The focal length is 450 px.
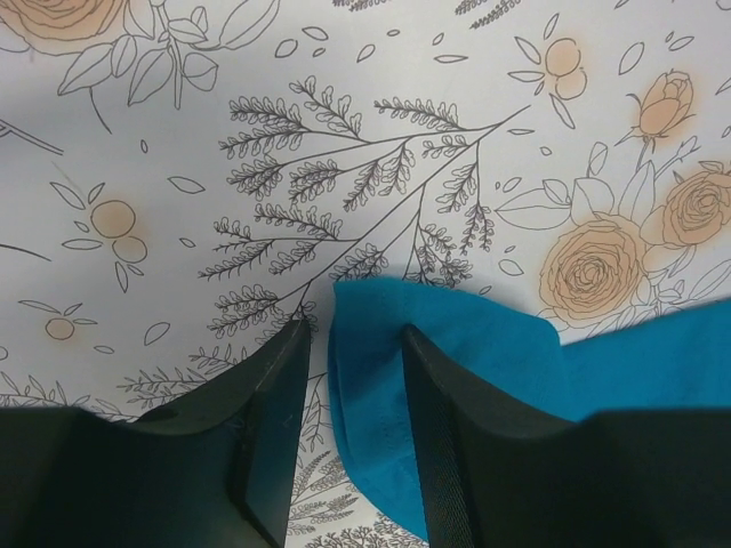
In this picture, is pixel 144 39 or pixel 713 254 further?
pixel 713 254

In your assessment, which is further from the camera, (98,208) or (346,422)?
(346,422)

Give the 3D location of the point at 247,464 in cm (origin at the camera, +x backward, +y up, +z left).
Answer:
(-7.1, -3.0, 1.7)

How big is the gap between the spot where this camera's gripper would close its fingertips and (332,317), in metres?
0.008

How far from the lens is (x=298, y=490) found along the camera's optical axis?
180 millimetres

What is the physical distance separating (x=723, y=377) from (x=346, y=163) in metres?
0.171

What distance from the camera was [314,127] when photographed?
0.419ft

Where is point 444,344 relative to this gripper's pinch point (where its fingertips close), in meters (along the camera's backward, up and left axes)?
(-0.004, -0.005, -0.032)

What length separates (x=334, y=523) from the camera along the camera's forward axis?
0.621 feet

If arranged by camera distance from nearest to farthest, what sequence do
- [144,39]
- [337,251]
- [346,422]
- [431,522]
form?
1. [431,522]
2. [144,39]
3. [337,251]
4. [346,422]

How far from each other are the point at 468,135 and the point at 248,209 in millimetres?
70

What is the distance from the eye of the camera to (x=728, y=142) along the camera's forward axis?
0.144m

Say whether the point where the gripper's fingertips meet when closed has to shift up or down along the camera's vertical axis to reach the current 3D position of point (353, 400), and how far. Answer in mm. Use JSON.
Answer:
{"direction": "down", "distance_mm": 25}

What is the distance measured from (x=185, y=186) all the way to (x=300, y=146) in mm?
36

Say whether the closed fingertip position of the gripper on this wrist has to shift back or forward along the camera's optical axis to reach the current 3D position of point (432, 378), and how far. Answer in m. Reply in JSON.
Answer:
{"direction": "back", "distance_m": 0.055}

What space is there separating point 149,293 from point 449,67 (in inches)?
4.45

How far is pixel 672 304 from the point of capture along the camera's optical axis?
0.543 feet

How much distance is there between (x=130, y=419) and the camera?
0.158 metres

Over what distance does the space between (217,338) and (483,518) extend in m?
0.110

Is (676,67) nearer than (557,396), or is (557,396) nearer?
(676,67)

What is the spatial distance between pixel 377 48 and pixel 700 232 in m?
0.129

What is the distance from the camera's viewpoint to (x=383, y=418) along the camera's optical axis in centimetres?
16.4

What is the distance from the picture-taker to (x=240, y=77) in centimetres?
12.0

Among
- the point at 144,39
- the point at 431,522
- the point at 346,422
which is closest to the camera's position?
the point at 431,522

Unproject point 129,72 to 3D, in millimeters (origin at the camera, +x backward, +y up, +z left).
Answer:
(-117, 54, 60)

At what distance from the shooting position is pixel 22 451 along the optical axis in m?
0.032

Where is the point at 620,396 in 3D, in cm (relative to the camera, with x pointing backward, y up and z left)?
(-17.4, -4.6, -10.4)
